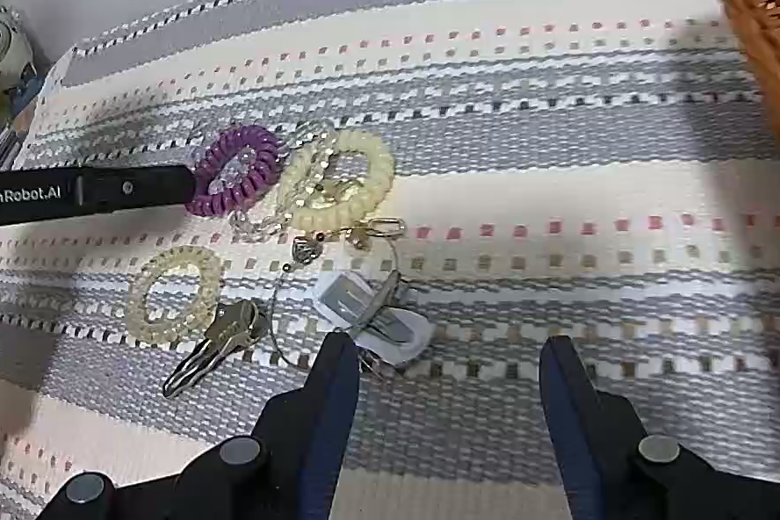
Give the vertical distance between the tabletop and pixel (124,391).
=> Its height is 0 millimeters.
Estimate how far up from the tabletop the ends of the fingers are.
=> The tips are 48 millimeters up.
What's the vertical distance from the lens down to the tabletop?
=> The camera is at 172 millimeters.
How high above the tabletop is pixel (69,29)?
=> It's 26 millimeters up.
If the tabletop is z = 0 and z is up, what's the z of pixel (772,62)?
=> Its height is 66 millimeters.
